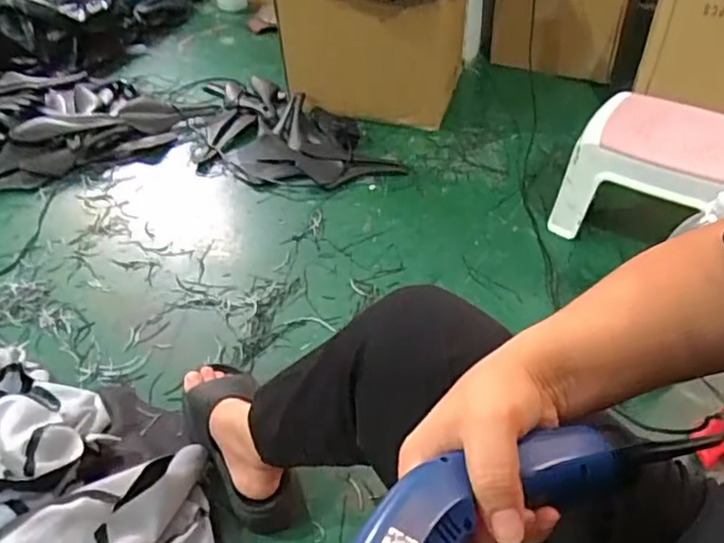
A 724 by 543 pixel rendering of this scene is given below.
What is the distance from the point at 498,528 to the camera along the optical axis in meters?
0.286

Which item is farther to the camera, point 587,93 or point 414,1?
point 587,93

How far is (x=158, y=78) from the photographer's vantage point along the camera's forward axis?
153.0 cm

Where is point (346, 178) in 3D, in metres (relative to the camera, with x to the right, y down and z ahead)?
(-0.032, -0.189, 1.279)

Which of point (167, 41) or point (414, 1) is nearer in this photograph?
point (414, 1)

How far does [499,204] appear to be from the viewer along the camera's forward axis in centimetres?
122.5

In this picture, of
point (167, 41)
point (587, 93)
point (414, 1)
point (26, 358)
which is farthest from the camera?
point (167, 41)

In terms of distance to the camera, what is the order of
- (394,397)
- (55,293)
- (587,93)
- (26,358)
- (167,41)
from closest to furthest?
1. (394,397)
2. (26,358)
3. (55,293)
4. (587,93)
5. (167,41)

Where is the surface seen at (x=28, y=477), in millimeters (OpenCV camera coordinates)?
(-375, 232, 715)

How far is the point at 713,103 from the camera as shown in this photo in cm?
122.8

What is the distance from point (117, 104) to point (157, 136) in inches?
4.49

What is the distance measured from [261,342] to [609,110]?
0.721 m

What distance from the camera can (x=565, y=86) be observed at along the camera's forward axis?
1500mm

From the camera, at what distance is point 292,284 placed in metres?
1.096

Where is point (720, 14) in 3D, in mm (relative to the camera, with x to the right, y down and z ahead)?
(698, -500, 1199)

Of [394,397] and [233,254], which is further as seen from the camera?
[233,254]

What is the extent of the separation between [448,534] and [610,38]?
1.506 meters

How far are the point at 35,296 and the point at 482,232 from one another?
79.2 cm

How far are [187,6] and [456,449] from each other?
182.1 centimetres

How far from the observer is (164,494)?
0.728 m

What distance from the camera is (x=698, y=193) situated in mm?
1014

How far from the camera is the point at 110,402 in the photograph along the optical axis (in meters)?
0.921

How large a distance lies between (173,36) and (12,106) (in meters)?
0.563
